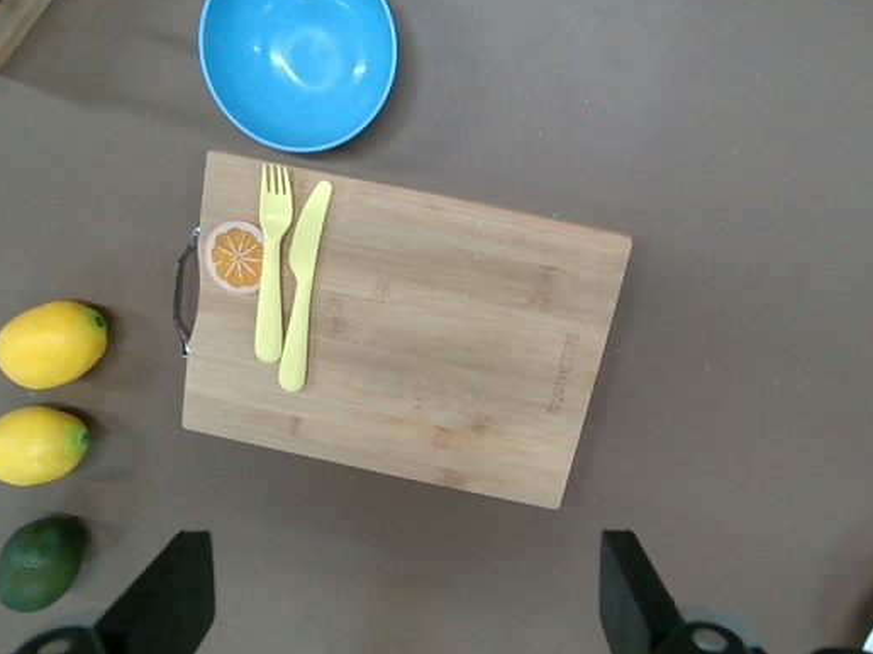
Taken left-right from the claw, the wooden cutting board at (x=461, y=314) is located 2 centimeters to the right.
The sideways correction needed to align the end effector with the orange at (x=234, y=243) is 16 centimeters to the left.
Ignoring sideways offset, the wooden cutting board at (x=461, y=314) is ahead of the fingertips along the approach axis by 35 centimeters.
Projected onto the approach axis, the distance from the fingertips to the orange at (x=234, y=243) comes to 36 centimeters.
